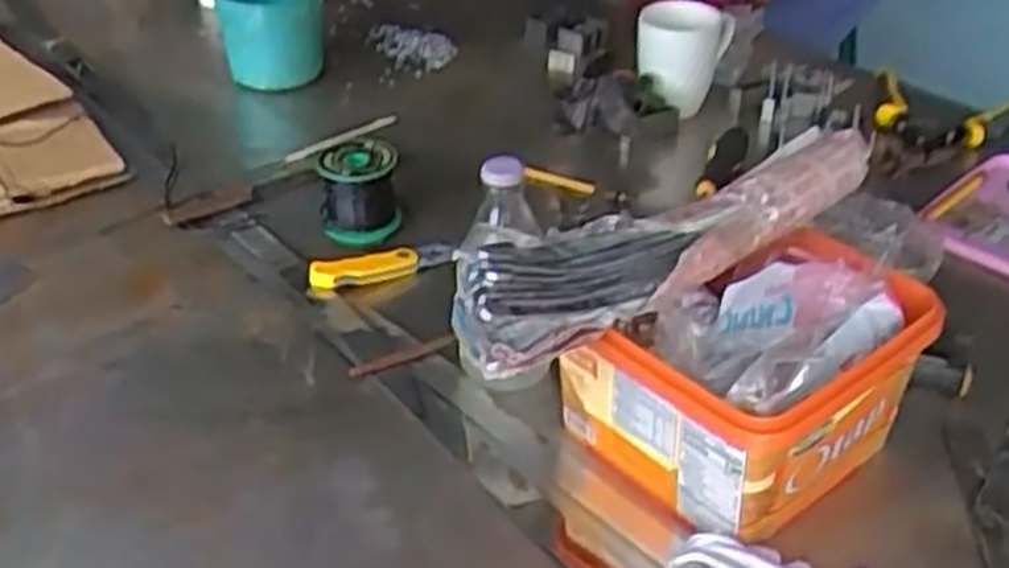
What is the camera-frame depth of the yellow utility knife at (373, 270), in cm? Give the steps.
Opposite edges: (308, 278), (458, 254)
Actual size across the line of sight ≈ 12.5 cm
Size in the image = √((458 − 308)² + (278 − 254)²) = 152 px
Focal length ≈ 1060 px
Depth = focal length × actual size ÷ size in the image = 1060 × 12.5 ÷ 152 = 87.2 cm
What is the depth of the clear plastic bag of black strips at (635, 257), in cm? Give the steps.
Opposite edges: (451, 312), (866, 175)
Actual size across the line of sight ≈ 27.0 cm
Size in the image = √((866 − 451)² + (312 − 175)²) = 437 px
Depth = focal length × actual size ÷ size in the image = 1060 × 27.0 ÷ 437 = 65.5 cm
